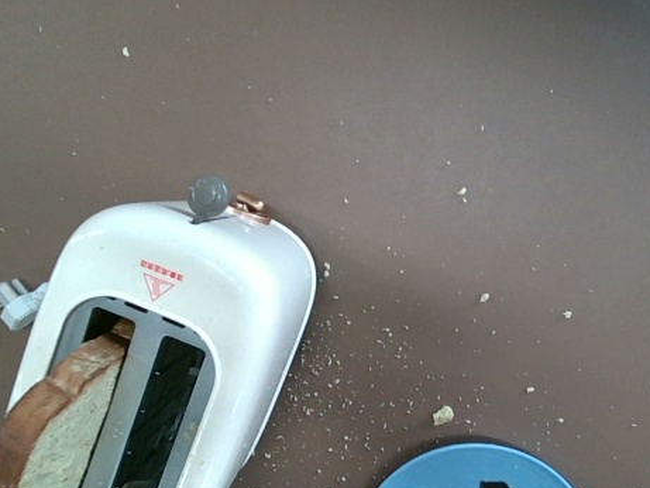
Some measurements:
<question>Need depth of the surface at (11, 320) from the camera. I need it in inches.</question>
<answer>~18 inches</answer>
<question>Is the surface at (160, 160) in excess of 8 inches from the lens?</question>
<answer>yep</answer>
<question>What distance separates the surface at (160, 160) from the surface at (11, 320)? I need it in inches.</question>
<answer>~7 inches</answer>
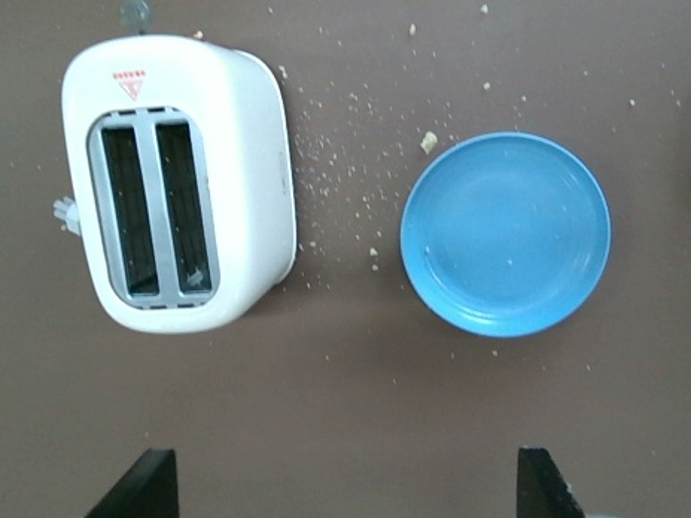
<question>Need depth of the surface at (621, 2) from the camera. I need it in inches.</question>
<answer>~20 inches</answer>
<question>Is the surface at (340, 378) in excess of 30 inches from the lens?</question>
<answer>nope</answer>
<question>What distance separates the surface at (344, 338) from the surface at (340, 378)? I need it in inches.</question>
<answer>~2 inches</answer>
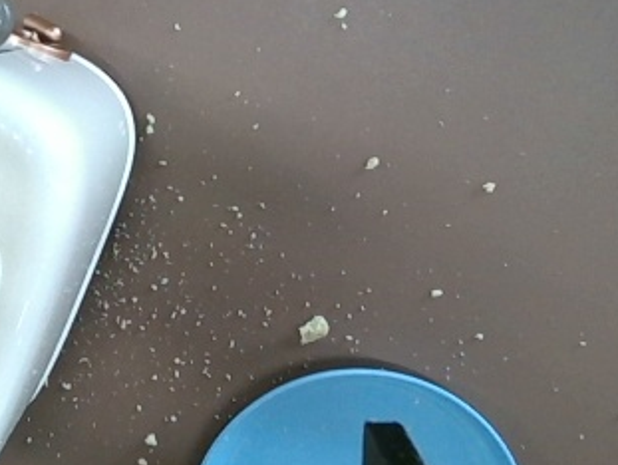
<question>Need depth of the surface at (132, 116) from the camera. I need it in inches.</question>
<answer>~17 inches</answer>
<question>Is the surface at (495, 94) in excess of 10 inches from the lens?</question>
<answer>yep</answer>
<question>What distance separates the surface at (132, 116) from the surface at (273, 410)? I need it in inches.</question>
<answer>~8 inches</answer>
